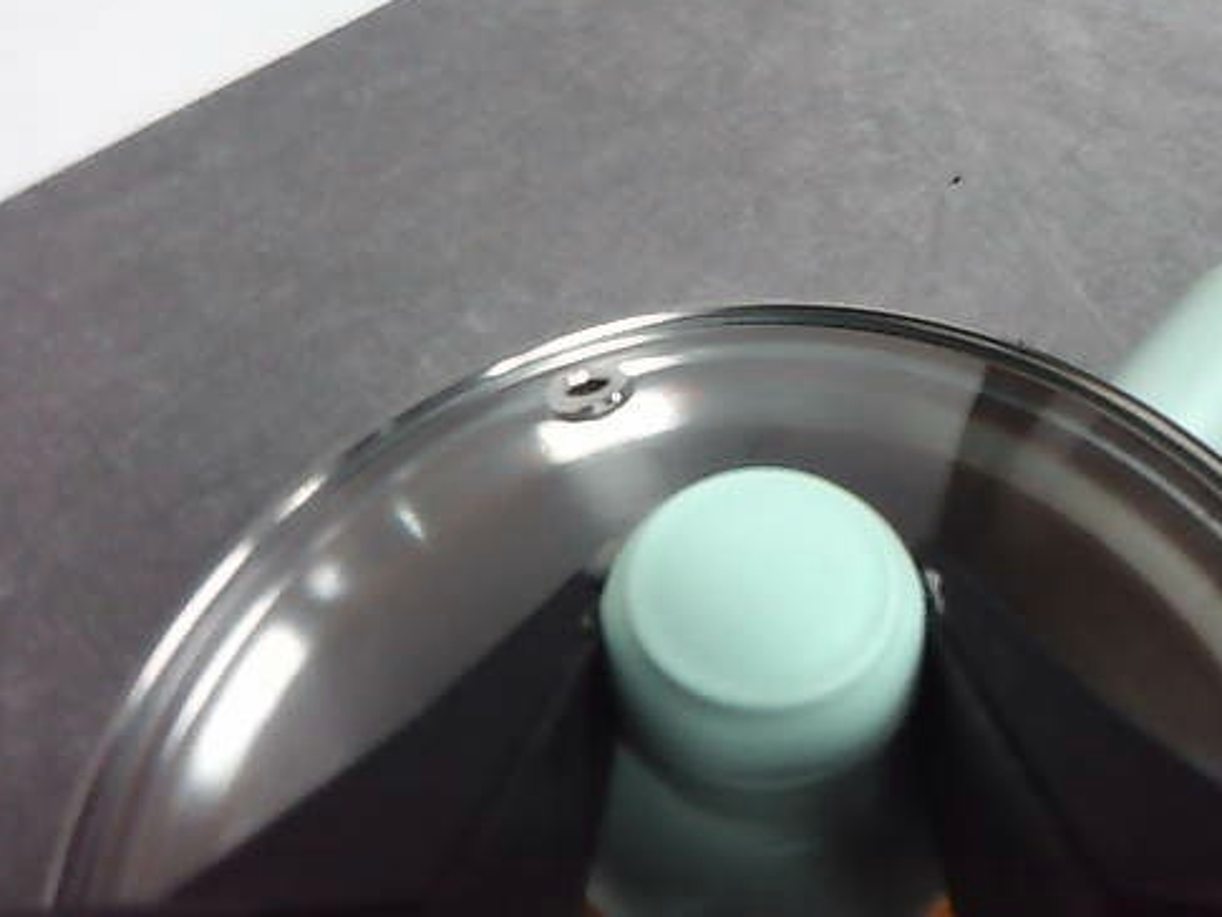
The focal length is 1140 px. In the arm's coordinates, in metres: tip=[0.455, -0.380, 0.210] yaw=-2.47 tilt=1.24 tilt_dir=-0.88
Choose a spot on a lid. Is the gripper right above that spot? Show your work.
Lid: at (1127, 545)
Spot straight below the gripper: (771, 588)
Gap right in the image ≈ 0.050 m
Gap up in the image ≈ 0.031 m
Image right, in the arm's axes = (cos(yaw), sin(yaw)) = (cos(-2.47), sin(-2.47)) = (-0.783, -0.622)
Image up, in the arm's axes = (-sin(yaw), cos(yaw)) = (0.622, -0.783)
Move = gap right · image right + gap up · image up = 0.050 · (-0.783, -0.622) + 0.031 · (0.622, -0.783) = (-0.020, -0.055) m
Target = tip + move = (0.455, -0.380) + (-0.020, -0.055) = (0.435, -0.435) m
Length of the move = √((-0.020)² + (-0.055)²) = 0.059 m
Lined up (within 0.02 m)? 0.059 ≥ 0.02, so no
